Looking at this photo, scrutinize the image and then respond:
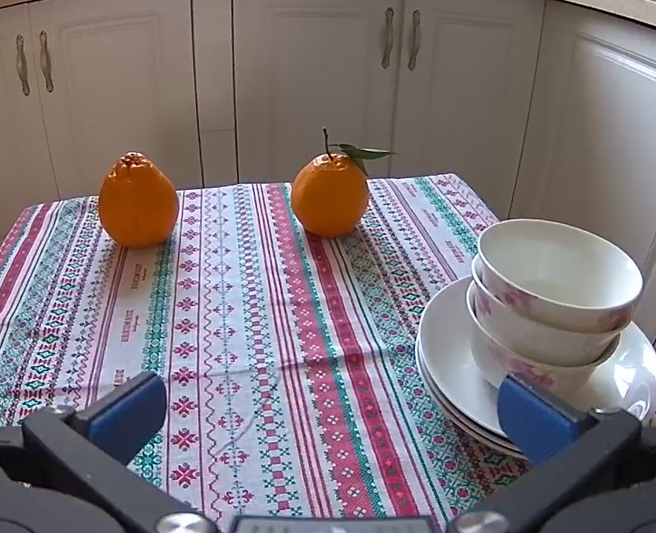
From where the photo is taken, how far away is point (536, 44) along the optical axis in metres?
1.12

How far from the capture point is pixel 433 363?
333mm

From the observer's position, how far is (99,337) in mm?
381

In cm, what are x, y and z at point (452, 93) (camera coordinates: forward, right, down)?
(116.9, 30.2, -42.2)

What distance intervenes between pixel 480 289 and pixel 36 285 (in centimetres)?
39.1

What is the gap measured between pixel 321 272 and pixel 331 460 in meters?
0.20

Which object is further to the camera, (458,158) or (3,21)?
(458,158)

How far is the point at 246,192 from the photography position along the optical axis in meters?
0.59

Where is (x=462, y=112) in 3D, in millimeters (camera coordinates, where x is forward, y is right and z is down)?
(1203, 337, -384)

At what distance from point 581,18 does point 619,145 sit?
1.021 feet

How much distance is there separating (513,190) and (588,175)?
0.34 metres

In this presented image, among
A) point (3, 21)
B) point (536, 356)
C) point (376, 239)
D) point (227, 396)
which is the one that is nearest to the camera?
point (536, 356)

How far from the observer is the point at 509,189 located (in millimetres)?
1366

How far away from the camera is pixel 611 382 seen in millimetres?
331

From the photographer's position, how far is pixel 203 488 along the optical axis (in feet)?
0.91

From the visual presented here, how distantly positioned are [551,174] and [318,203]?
0.91 metres

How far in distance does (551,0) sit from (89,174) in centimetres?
119.8

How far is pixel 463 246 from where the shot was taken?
0.52 meters

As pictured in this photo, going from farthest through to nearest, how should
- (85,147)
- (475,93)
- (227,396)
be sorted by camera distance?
(475,93)
(85,147)
(227,396)

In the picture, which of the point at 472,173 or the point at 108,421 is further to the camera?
the point at 472,173

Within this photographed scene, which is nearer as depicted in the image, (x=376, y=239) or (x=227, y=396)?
(x=227, y=396)

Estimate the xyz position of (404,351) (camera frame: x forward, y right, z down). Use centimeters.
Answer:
(38.8, 5.9, 6.6)

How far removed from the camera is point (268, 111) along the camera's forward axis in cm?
112.5
